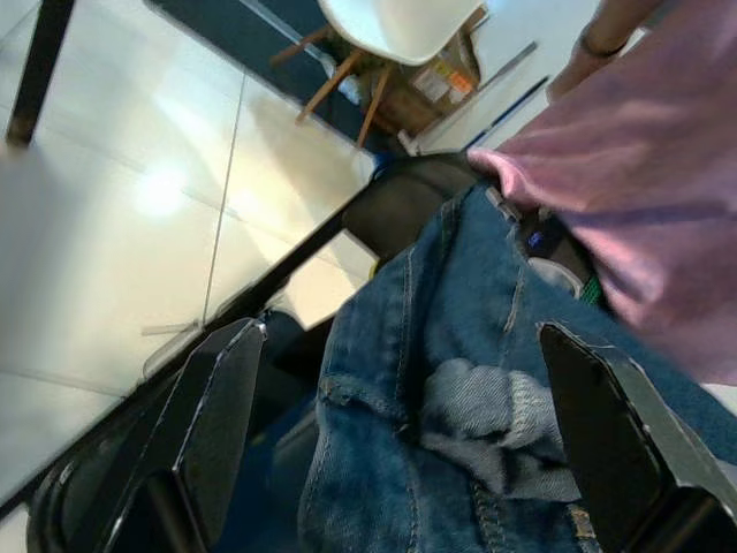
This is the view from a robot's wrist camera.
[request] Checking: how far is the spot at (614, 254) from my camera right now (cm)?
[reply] 42.9 centimetres.
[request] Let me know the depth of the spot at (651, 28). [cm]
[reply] 43.2 centimetres.
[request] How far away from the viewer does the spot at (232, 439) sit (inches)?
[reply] 3.5 inches.
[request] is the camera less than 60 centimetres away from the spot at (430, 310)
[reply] Yes.
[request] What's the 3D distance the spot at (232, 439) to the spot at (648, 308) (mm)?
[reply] 434 millimetres.
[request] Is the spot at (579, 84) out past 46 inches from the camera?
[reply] No.
